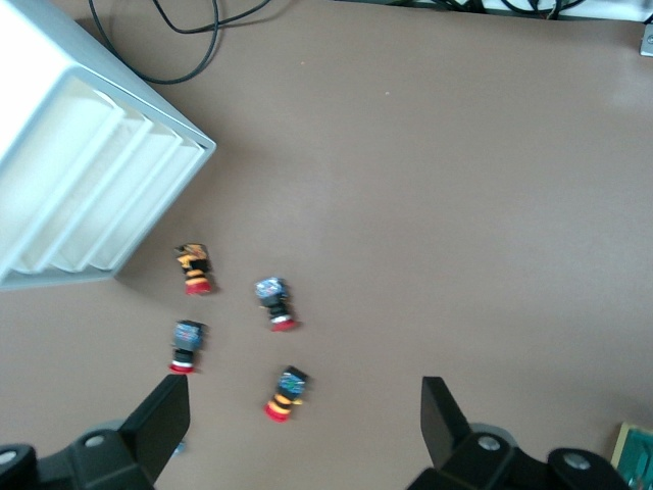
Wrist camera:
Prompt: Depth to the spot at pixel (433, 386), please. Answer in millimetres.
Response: ~136mm

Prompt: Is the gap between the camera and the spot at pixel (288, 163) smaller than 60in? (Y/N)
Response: Y

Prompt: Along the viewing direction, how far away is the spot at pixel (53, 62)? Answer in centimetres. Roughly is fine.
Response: ~34cm

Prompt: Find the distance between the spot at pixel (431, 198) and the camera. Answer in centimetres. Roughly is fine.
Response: ~57cm

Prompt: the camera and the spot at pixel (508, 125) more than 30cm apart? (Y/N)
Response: Y

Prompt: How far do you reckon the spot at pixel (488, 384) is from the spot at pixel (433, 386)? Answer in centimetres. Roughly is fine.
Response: ~49cm

